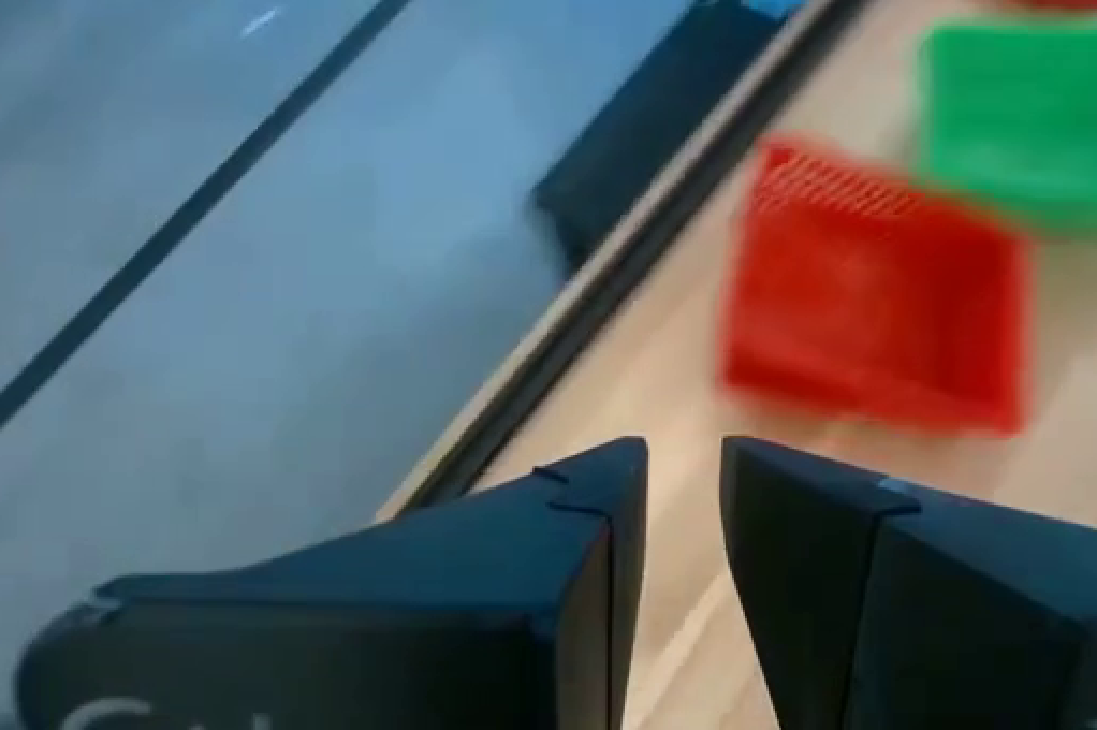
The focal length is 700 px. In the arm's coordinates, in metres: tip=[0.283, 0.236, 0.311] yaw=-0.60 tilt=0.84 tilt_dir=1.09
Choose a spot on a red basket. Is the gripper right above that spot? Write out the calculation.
Red basket: at (876, 301)
Spot straight below the gripper: (719, 642)
Error right in the image ≈ 0.109 m
Error up in the image ≈ 0.191 m
Image right, in the arm's axes = (cos(yaw), sin(yaw)) = (cos(-0.60), sin(-0.60)) = (0.825, -0.565)
Image up, in the arm's axes = (-sin(yaw), cos(yaw)) = (0.565, 0.825)
Move = error right × image right + error up × image up = 0.109 × (0.825, -0.565) + 0.191 × (0.565, 0.825) = (0.198, 0.096) m
Goal = tip + move = (0.283, 0.236) + (0.198, 0.096) = (0.481, 0.332) m
Distance to move = √(0.198² + 0.096²) = 0.220 m
Lined up (within 0.02 m)? 0.220 ≥ 0.02, so no
